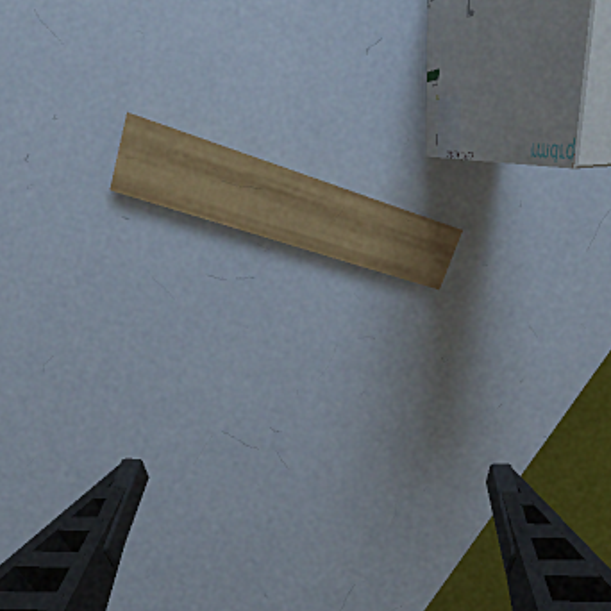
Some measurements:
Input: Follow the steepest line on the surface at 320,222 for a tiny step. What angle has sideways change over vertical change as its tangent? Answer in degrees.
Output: ~90°
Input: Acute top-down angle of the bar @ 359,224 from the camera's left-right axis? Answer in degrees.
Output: ~18°
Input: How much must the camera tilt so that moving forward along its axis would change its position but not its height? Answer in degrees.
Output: ~70°
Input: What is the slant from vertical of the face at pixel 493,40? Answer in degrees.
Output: ~0°
